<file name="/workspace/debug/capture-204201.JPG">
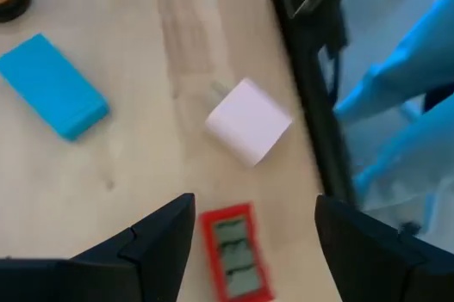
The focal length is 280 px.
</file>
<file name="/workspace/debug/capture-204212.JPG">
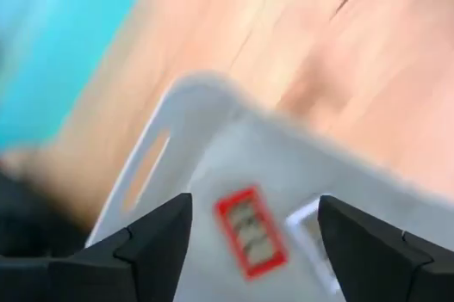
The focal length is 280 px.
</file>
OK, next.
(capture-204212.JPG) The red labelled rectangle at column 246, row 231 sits 0.22 m from the camera.
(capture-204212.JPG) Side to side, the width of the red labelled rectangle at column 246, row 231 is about 0.04 m.
